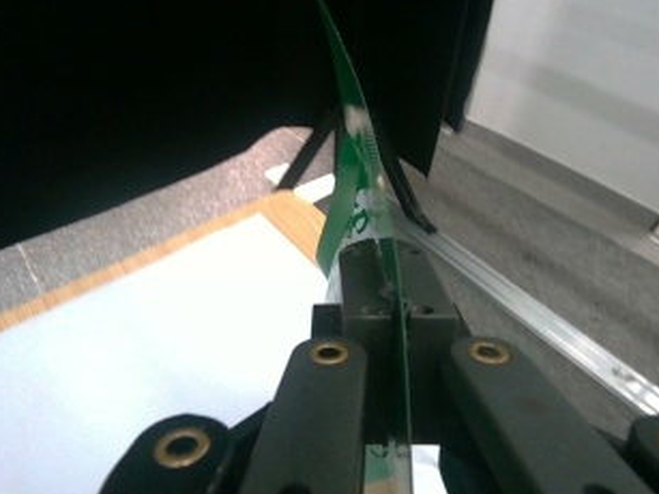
<question>How far do you reckon the point at x=33, y=207 is from the point at x=546, y=209?
1) 6.57 m
2) 3.12 m
3) 1.48 m</question>
<answer>3</answer>
<question>How far do you reckon the point at x=602, y=314 is from the point at x=24, y=213?
1) 1.49 m
2) 2.17 m
3) 1.02 m</question>
<answer>1</answer>
<question>How far do you reckon the point at x=308, y=18 is from the point at x=449, y=181?
1) 1.00 m
2) 0.35 m
3) 0.71 m
4) 0.50 m</question>
<answer>3</answer>
<question>So how far away from us is the point at x=546, y=209 in this picture?
1) 1.52 m
2) 0.61 m
3) 0.96 m</question>
<answer>1</answer>
<question>what is distance of the point at x=449, y=181 to the camera
1) 1.63 m
2) 0.73 m
3) 1.09 m
4) 0.48 m</question>
<answer>1</answer>
<question>Find the distance between the point at x=24, y=213 and the camera.
1) 0.75 m
2) 0.50 m
3) 0.33 m
4) 1.14 m</question>
<answer>4</answer>
<question>Of the point at x=33, y=207 and the point at x=170, y=318, which is a longer way from the camera?
1) the point at x=170, y=318
2) the point at x=33, y=207</question>
<answer>2</answer>
